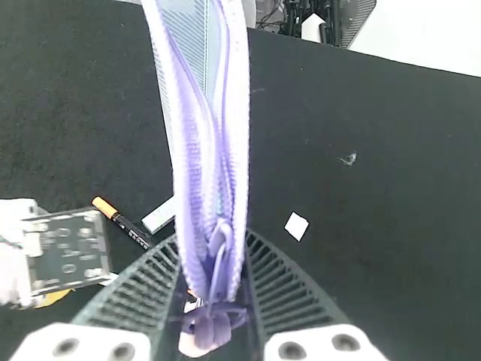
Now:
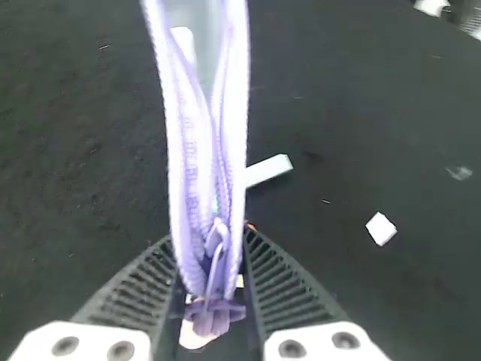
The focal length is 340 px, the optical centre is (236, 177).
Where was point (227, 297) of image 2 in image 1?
moved
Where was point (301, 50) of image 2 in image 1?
hidden
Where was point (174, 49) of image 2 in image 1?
moved
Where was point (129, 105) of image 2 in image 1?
[34, 178]
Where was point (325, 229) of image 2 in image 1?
hidden
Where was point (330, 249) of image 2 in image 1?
hidden
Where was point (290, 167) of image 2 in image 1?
hidden
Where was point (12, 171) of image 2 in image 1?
out of view
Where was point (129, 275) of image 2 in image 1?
on the gripper
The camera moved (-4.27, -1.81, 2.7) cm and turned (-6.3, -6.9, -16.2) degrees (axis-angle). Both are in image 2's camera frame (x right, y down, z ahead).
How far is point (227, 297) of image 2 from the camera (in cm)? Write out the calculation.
Match in image 1: it moved, so can't triangulate
Estimated depth: about 11.2 cm
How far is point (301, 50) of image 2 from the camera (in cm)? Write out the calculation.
Match in image 1: hidden, so can't triangulate
Estimated depth: about 36.3 cm
